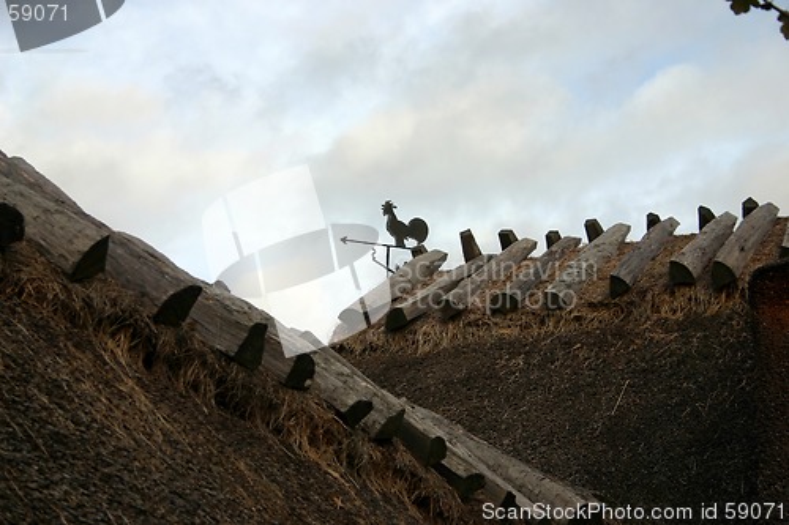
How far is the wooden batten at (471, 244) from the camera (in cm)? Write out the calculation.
Edge pixels: (461, 231), (474, 259)
Actual size ≈ 28.9 cm
Size in the image = √((474 − 461)² + (259 − 231)²) = 31 px
Focal length ≈ 1200 px
Depth = focal length × actual size / size in the image = 1200 × 28.9 / 31 = 1118.7 cm
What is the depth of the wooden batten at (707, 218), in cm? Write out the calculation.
Edge pixels: (701, 205), (701, 230)
Actual size ≈ 23.2 cm
Size in the image = 230 − 205 = 25 px
Depth = focal length × actual size / size in the image = 1200 × 23.2 / 25 = 1113.6 cm
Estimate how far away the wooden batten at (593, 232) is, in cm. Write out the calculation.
Edge pixels: (586, 219), (593, 240)
Actual size ≈ 21.1 cm
Size in the image = √((593 − 586)² + (240 − 219)²) = 22 px
Depth = focal length × actual size / size in the image = 1200 × 21.1 / 22 = 1150.9 cm
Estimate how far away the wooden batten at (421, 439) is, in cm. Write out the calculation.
Edge pixels: (399, 425), (444, 458)
Actual size ≈ 26.1 cm
Size in the image = √((444 − 399)² + (458 − 425)²) = 56 px
Depth = focal length × actual size / size in the image = 1200 × 26.1 / 56 = 559.3 cm
